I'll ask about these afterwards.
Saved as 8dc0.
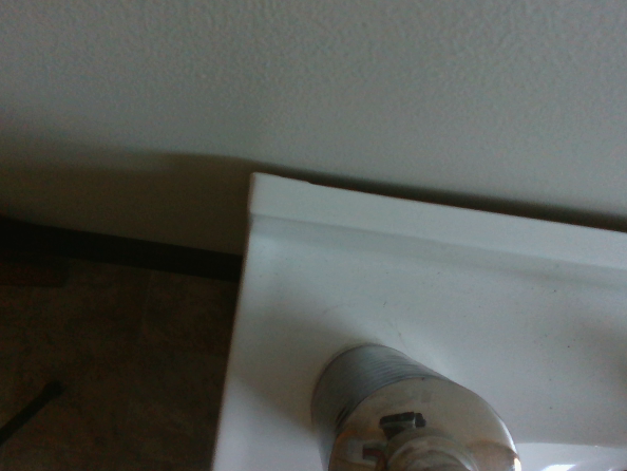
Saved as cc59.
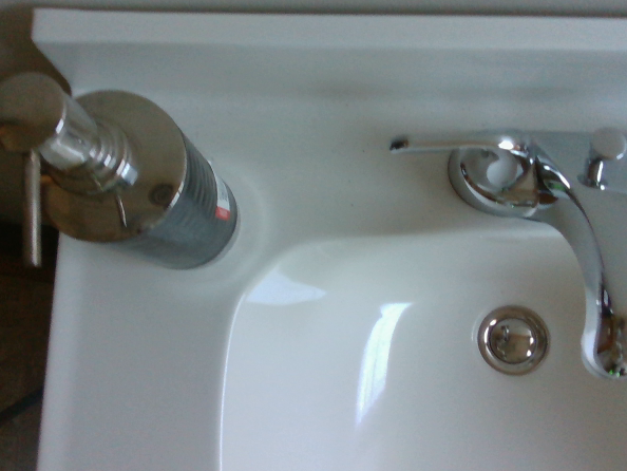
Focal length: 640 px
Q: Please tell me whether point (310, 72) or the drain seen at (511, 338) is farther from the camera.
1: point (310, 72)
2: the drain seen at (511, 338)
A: 2: the drain seen at (511, 338)
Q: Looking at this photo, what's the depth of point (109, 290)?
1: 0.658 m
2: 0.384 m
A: 2: 0.384 m
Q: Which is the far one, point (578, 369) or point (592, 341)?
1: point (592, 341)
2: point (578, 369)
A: 2: point (578, 369)
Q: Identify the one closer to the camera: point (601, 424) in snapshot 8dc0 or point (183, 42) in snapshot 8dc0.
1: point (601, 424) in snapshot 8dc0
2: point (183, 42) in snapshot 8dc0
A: 2: point (183, 42) in snapshot 8dc0
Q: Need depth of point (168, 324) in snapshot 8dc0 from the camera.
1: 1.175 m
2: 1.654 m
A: 1: 1.175 m
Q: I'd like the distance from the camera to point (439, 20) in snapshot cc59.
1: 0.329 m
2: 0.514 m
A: 1: 0.329 m
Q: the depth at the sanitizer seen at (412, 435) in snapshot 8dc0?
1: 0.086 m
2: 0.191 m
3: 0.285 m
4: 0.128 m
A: 2: 0.191 m
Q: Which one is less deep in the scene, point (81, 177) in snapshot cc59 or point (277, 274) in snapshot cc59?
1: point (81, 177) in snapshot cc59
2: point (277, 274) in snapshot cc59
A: 1: point (81, 177) in snapshot cc59
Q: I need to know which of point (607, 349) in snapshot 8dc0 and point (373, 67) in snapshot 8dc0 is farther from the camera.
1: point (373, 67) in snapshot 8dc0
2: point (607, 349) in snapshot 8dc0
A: 2: point (607, 349) in snapshot 8dc0
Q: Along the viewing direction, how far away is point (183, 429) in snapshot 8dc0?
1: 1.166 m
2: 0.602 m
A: 1: 1.166 m
